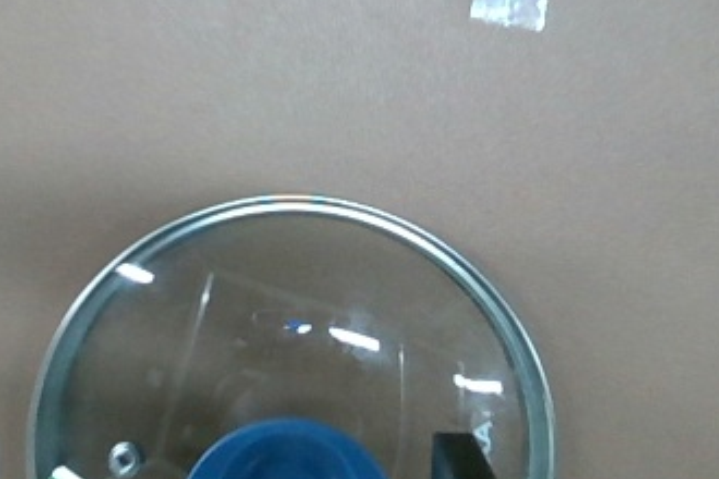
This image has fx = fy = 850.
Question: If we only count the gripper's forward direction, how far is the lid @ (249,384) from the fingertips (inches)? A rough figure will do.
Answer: 4 inches

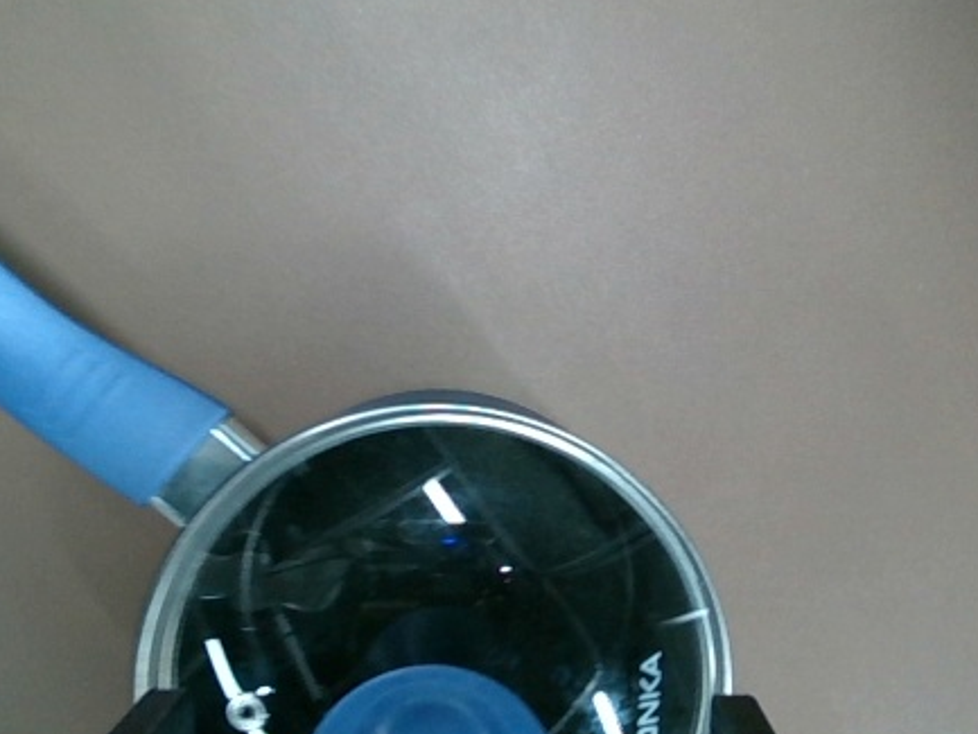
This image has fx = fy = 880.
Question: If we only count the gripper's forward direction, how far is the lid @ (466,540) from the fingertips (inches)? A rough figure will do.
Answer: 5 inches

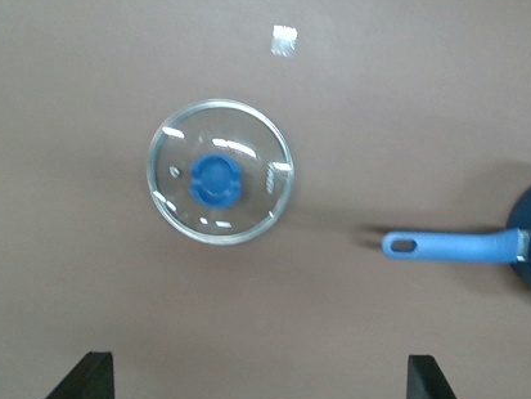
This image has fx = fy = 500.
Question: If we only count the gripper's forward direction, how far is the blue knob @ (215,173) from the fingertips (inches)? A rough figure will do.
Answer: 15 inches

